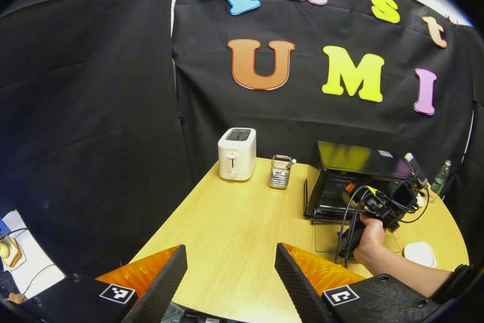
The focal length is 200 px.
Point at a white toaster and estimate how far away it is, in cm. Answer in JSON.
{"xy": [237, 140], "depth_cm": 68.5}
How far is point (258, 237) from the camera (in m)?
0.477
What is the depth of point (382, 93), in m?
0.728
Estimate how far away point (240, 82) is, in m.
0.877
